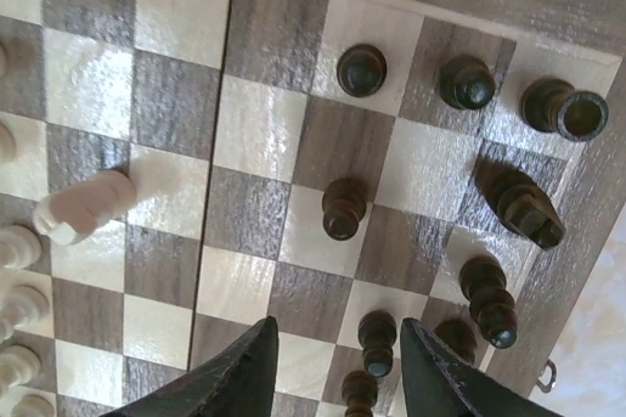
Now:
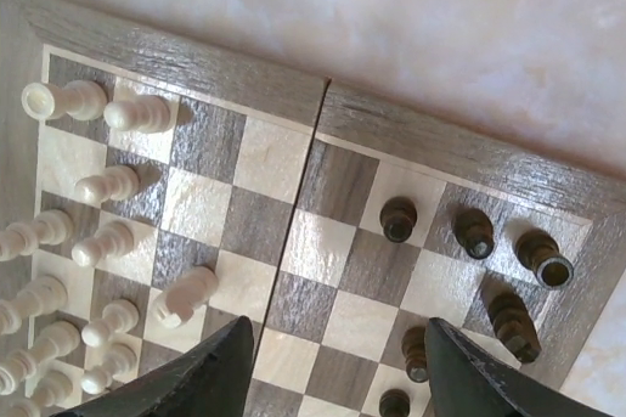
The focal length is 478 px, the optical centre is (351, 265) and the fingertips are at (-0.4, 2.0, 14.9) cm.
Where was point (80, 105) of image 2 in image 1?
out of view
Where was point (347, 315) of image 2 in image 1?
[307, 219]
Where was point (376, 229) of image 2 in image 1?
[334, 96]
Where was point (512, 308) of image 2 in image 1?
[521, 184]
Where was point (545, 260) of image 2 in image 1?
[566, 102]
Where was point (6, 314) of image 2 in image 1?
out of view
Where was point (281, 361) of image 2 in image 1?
[230, 288]
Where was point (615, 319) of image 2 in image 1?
out of view
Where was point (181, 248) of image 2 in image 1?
[81, 147]
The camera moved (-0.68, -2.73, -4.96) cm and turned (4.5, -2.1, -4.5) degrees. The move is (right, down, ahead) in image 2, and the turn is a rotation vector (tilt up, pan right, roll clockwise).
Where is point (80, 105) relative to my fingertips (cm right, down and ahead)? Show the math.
Same point in image 1: out of view, so can't triangulate
Depth by eye ≈ 19.2 cm
Right of the camera = (x - centre x) · depth / focal length = (80 - 351) · 19.2 / 478 = -10.9 cm
Down from the camera = (y - centre y) · depth / focal length = (105 - 265) · 19.2 / 478 = -6.4 cm
From the fingertips = (right, down, depth) - fingertips = (-10.9, -6.4, 19.2) - (-0.4, 2.0, 14.9) = (-10.5, -8.4, 4.3) cm
Is that point where the fingertips would close? no
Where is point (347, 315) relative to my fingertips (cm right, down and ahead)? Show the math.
Same point in image 1: (307, 219)
Lens distortion: small
Without the rotation = (307, 219) rotated by (-4.5, 2.1, 4.5) degrees = (327, 254)
Shift in y = 254 - 315 = -61 px
Pixels from centre = 254 - 265 = -11 px
Depth = (focal length · move down - pixels from centre · move ahead) / shift = (478 · (-2.73) - (-11) · (-4.96)) / (-61) = (-1304.94 - 54.56) / (-61) = -1359.5 / (-61) = 22.3 cm
Right of the camera = (x - centre x) · depth / focal length = (347 - 351) · 22.3 / 478 = -0.2 cm
Down from the camera = (y - centre y) · depth / focal length = (315 - 265) · 22.3 / 478 = 2.3 cm
From the fingertips = (right, down, depth) - fingertips = (-0.2, 2.3, 22.3) - (-0.4, 2.0, 14.9) = (0.2, 0.3, 7.4) cm
Is that point where the fingertips would close? no
